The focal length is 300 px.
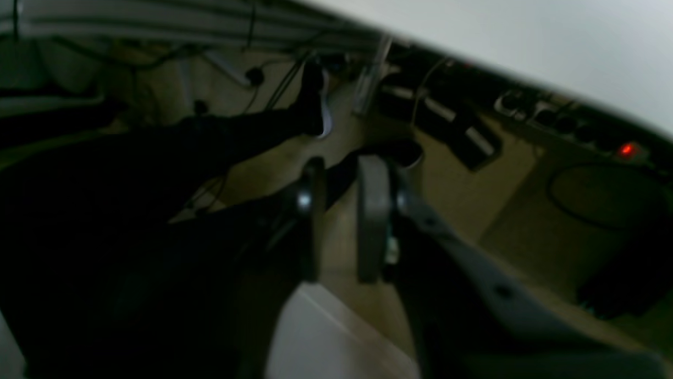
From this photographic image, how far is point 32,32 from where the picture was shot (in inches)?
12.57

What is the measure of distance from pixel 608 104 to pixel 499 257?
3.137 ft

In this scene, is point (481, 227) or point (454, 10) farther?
point (481, 227)

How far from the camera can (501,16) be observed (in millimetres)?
135

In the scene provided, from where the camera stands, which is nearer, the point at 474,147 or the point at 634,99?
the point at 634,99

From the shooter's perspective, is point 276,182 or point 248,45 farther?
point 276,182

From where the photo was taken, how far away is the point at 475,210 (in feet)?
3.124

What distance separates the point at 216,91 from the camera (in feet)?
4.819

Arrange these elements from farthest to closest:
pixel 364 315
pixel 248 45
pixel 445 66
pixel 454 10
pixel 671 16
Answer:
pixel 364 315
pixel 445 66
pixel 248 45
pixel 454 10
pixel 671 16

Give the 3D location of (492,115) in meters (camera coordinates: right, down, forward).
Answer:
(0.452, -0.212, 0.852)

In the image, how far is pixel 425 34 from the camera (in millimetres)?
156

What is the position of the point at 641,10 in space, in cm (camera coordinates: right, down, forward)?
(11.6, -6.8, 10.9)

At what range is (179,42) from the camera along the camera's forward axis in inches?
16.71

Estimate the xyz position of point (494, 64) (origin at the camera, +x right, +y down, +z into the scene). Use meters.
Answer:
(0.076, -0.060, 0.141)

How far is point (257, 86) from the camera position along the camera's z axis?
134.3 centimetres

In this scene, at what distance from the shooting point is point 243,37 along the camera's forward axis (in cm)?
50.4

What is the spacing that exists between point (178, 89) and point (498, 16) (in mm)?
1690

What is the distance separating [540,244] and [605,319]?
0.809ft

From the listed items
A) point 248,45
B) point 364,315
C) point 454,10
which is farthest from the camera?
point 364,315

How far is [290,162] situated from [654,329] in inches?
51.82

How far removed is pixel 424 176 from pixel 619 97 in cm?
93.1

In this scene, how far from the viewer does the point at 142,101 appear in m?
1.737
